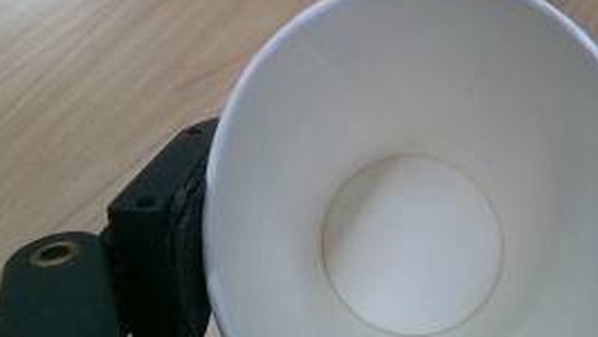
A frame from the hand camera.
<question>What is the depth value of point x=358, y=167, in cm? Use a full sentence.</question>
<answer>The depth at point x=358, y=167 is 13.3 cm.</answer>
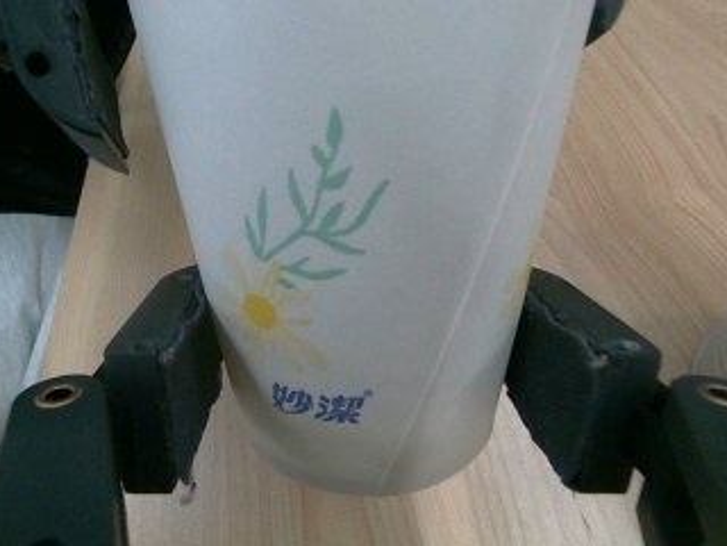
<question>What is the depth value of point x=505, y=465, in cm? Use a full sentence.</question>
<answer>The depth at point x=505, y=465 is 17.8 cm.</answer>
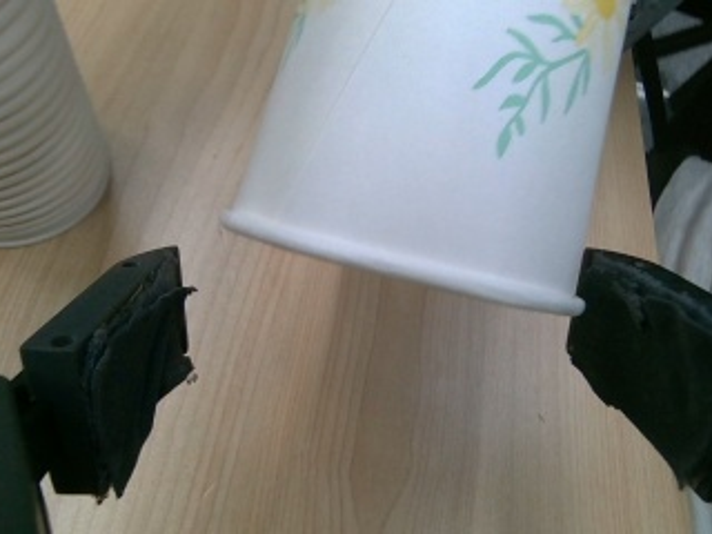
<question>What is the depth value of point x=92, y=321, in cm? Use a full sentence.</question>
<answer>The depth at point x=92, y=321 is 6.8 cm.</answer>
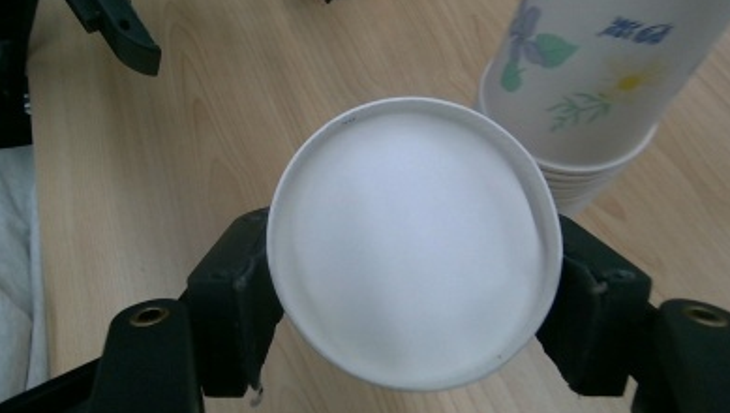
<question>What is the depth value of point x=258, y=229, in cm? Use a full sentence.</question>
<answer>The depth at point x=258, y=229 is 8.5 cm.</answer>
